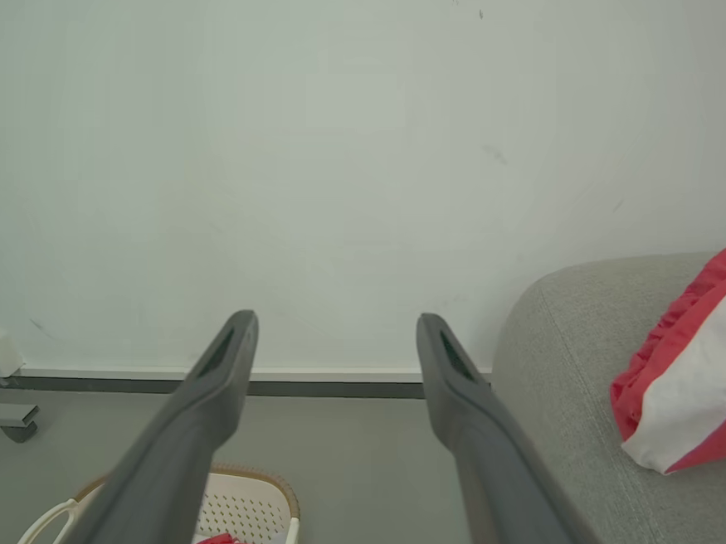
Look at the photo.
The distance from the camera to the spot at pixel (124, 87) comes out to 56.5cm.
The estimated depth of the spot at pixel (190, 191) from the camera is 62.3cm.
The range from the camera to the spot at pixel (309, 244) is 64.0cm.
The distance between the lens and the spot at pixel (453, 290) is 64.6cm.
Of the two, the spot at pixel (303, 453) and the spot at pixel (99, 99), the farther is the spot at pixel (303, 453).
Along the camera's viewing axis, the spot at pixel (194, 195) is 62.5cm out.
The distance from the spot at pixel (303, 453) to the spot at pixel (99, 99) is 63.7cm.
